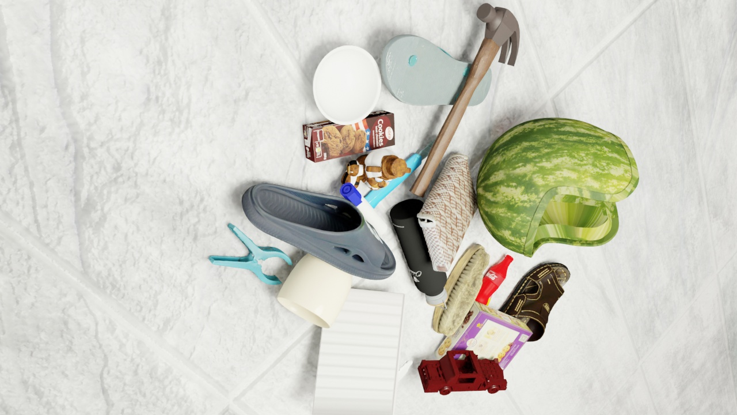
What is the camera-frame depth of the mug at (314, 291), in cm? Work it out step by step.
Edges: (287, 276), (343, 304)
True span across the line of sight ≈ 9.9 cm
Span in pixels = √((343 − 287)² + (304 − 276)²) = 63 px
Focal length ≈ 530 px
Distance = focal length × true span ÷ span in pixels = 530 × 9.9 ÷ 63 = 83.3 cm
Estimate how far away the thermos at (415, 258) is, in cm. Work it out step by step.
Edges: (403, 200), (437, 305)
True span across the line of sight ≈ 19.7 cm
Span in pixels = √((437 − 403)² + (305 − 200)²) = 110 px
Distance = focal length × true span ÷ span in pixels = 530 × 19.7 ÷ 110 = 94.9 cm
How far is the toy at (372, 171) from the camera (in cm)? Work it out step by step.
Edges: (343, 184), (398, 156)
True span across the line of sight ≈ 9.4 cm
Span in pixels = √((398 − 343)² + (184 − 156)²) = 62 px
Distance = focal length × true span ÷ span in pixels = 530 × 9.4 ÷ 62 = 80.4 cm
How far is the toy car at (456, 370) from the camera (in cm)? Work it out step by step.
Edges: (418, 373), (503, 370)
True span across the line of sight ≈ 16.3 cm
Span in pixels = √((503 − 418)² + (373 − 370)²) = 85 px
Distance = focal length × true span ÷ span in pixels = 530 × 16.3 ÷ 85 = 101.6 cm
